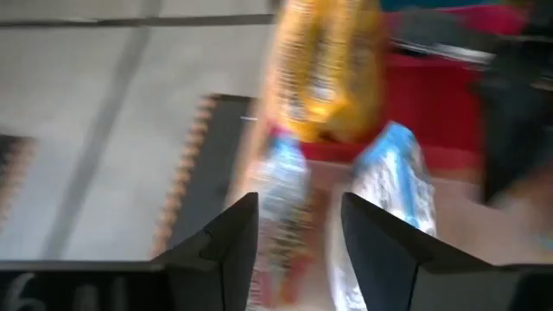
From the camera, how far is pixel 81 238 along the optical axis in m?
1.362

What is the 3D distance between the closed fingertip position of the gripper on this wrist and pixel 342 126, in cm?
9.9

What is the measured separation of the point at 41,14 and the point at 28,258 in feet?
5.741

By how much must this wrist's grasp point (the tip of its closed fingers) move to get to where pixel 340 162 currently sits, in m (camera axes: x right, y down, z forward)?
(0.048, -0.014, 0.156)

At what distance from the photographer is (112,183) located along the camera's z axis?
1410 mm

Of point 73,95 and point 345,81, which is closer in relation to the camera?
point 345,81

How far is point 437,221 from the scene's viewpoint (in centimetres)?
23.7

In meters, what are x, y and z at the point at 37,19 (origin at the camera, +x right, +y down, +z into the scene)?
(-1.762, -1.014, 2.029)

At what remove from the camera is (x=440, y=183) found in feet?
0.804

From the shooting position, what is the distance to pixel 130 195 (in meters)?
1.359

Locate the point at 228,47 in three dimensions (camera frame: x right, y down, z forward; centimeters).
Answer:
(-26.0, -57.3, 145.5)

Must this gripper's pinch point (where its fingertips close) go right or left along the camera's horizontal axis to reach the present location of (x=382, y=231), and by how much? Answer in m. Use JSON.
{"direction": "right", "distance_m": 0.018}

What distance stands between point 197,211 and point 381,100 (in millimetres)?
1139

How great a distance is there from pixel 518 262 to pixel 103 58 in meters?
2.081

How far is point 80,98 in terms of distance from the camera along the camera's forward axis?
5.429 feet

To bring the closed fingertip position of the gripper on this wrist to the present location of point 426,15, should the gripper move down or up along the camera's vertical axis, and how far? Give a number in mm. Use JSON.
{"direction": "up", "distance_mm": 100}

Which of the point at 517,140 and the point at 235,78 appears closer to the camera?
the point at 517,140

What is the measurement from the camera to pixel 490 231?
225mm

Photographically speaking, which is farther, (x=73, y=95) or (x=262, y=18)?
(x=73, y=95)

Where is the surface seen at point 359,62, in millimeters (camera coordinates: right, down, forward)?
(57, -67, 196)

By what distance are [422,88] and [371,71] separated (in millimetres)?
99

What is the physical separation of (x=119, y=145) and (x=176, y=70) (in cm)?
50.2

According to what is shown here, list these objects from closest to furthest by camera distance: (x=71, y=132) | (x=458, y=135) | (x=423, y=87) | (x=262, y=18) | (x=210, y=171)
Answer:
(x=458, y=135) → (x=423, y=87) → (x=210, y=171) → (x=262, y=18) → (x=71, y=132)

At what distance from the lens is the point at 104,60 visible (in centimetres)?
170.3

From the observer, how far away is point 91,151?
151.1 centimetres

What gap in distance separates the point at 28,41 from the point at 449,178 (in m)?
2.723

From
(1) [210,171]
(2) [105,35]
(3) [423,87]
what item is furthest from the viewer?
(2) [105,35]
